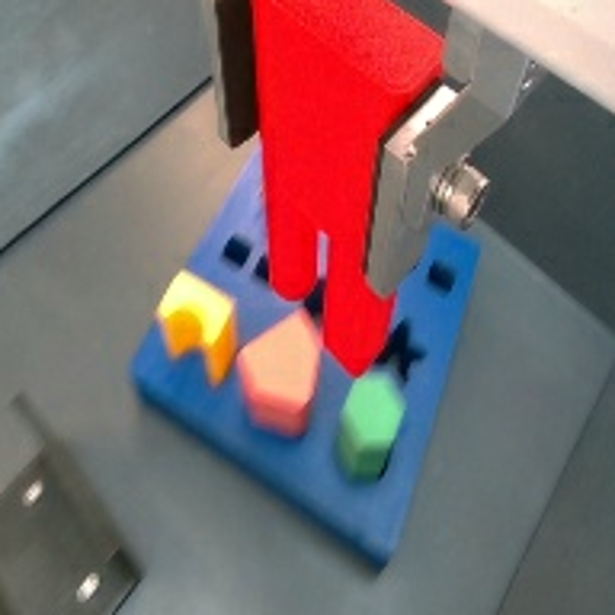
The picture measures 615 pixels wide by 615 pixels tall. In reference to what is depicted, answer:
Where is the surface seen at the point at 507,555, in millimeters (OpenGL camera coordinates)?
(159, -148, -406)

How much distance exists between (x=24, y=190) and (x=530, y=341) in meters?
0.514

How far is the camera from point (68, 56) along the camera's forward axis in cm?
51.1

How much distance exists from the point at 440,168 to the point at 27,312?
1.541ft

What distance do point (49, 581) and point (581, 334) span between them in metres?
0.490

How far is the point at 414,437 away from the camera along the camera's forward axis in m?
0.388

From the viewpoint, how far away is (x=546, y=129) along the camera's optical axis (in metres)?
0.461

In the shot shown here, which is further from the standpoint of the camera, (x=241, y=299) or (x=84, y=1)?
(x=84, y=1)

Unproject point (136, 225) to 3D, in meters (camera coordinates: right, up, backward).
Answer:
(-0.178, 0.064, -0.512)

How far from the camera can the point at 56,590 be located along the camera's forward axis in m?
0.372

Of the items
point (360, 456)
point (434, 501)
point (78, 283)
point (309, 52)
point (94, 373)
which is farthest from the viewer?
point (78, 283)

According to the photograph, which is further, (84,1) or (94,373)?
(84,1)

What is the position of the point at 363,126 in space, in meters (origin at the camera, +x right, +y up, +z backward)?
(0.013, 0.032, -0.117)

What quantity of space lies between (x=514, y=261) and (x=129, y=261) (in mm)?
391

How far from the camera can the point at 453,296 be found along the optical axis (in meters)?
0.439

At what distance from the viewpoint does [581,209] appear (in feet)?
1.527

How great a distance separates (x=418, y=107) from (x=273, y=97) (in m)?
0.046

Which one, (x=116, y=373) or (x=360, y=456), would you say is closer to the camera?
(x=360, y=456)

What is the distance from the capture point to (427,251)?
457 mm

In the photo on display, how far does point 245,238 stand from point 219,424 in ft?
0.438

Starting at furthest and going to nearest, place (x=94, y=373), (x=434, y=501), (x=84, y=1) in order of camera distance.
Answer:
(x=84, y=1)
(x=94, y=373)
(x=434, y=501)

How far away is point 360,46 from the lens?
0.113 meters

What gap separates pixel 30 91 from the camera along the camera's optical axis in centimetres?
49.4
